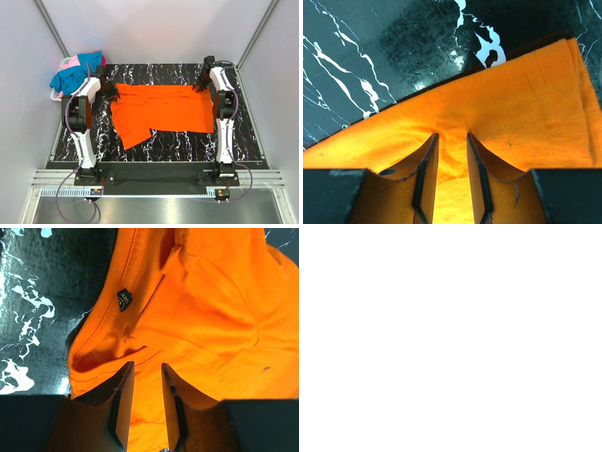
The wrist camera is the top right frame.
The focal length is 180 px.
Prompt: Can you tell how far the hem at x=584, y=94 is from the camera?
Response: 10.4cm.

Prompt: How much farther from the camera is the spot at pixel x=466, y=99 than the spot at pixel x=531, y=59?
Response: 2.8cm.

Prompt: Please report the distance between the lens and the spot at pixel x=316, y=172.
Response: 3.4cm.

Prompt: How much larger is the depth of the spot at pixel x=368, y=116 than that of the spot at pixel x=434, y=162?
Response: 5.8cm.

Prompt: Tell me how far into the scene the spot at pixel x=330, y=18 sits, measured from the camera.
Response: 12.3cm.

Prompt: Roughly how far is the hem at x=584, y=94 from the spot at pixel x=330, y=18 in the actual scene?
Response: 16.8cm.

